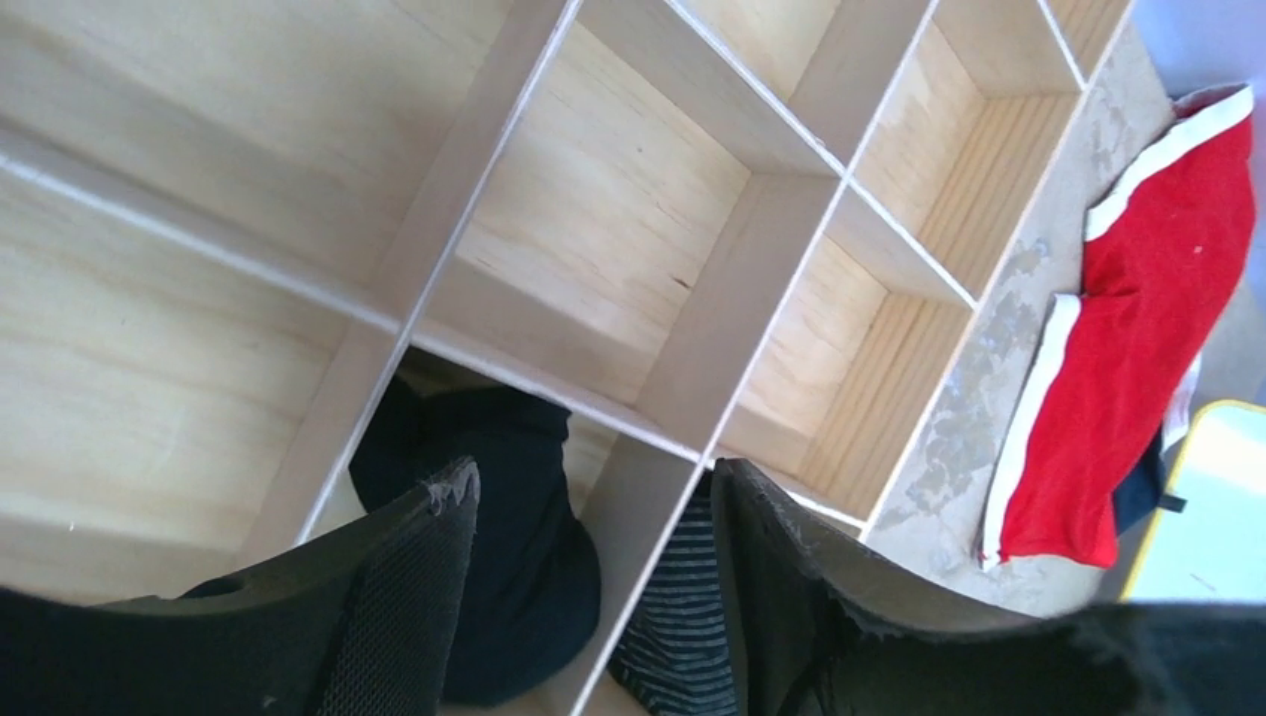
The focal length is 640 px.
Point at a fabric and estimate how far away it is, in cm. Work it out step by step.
Location: (1171, 223)
Endpoints: (1045, 554), (1223, 90)
Span in pixels = sqrt((1223 - 1045)^2 + (554 - 90)^2) = 497 px
True span ≈ 34.2 cm
Depth = focal length * true span / span in pixels = 640 * 34.2 / 497 = 44.0 cm
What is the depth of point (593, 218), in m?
0.223
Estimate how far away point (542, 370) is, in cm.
22.5
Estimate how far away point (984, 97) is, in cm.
31.1
